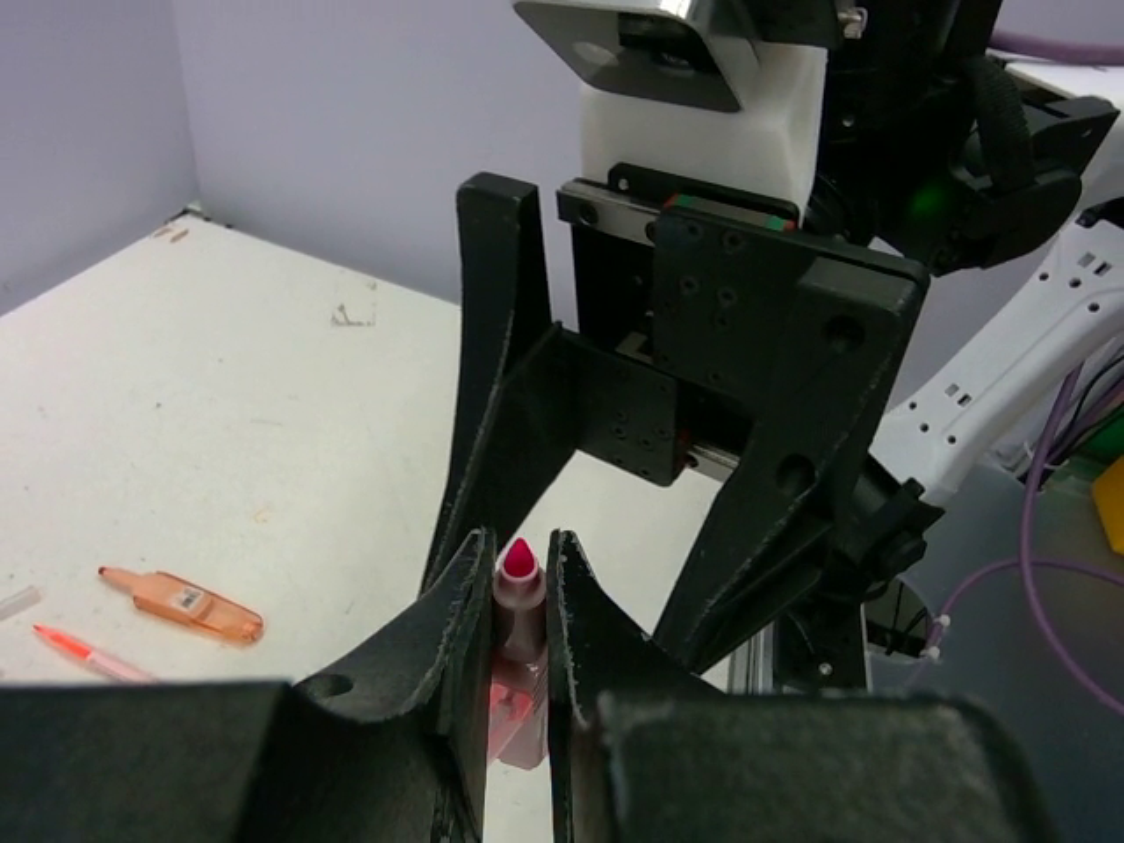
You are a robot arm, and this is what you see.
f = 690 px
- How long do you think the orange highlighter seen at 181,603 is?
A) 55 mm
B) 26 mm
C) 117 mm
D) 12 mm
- C
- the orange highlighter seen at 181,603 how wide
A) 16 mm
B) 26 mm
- B
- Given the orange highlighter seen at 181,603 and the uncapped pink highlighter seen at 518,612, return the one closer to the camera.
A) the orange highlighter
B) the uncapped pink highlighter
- B
